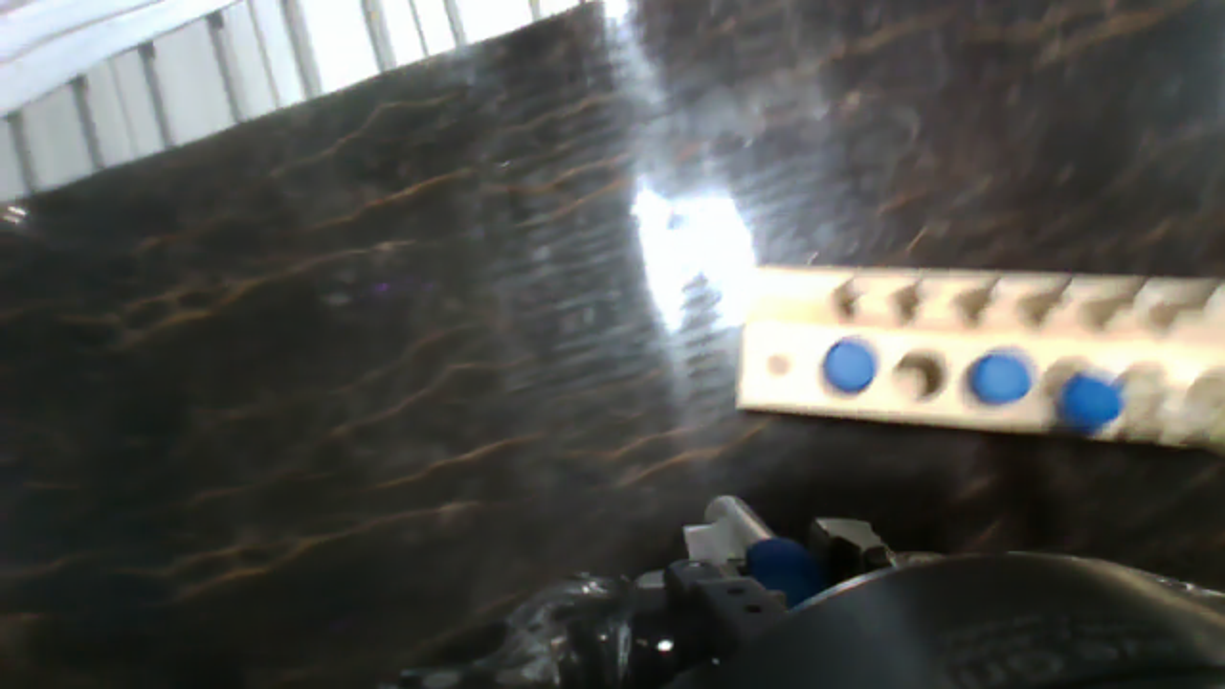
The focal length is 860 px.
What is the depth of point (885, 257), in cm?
44.4
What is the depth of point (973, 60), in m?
0.438
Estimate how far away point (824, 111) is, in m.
0.447
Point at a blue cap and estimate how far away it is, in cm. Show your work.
Position in the image: (848, 364)
Edge pixels: (849, 339), (849, 393)
Span in the image = 393 − 339 = 54 px
Real span ≈ 2.1 cm
Distance = focal length × real span ÷ span in the image = 860 × 2.1 ÷ 54 = 33.4 cm
